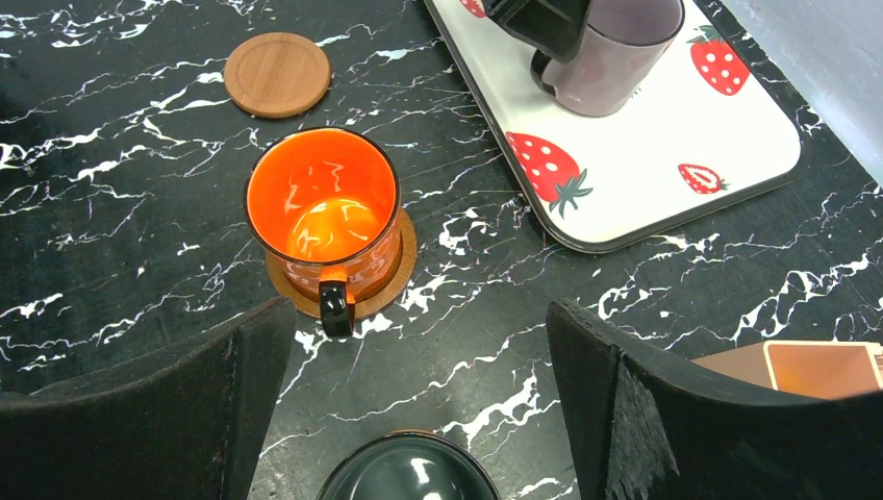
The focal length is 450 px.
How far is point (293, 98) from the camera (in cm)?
38.0
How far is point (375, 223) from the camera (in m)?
0.329
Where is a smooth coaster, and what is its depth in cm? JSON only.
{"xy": [277, 68], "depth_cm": 39.1}
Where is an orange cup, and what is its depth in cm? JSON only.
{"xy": [323, 200], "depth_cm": 32.6}
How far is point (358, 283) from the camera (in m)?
0.287
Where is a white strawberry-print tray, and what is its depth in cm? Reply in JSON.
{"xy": [627, 172], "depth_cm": 38.3}
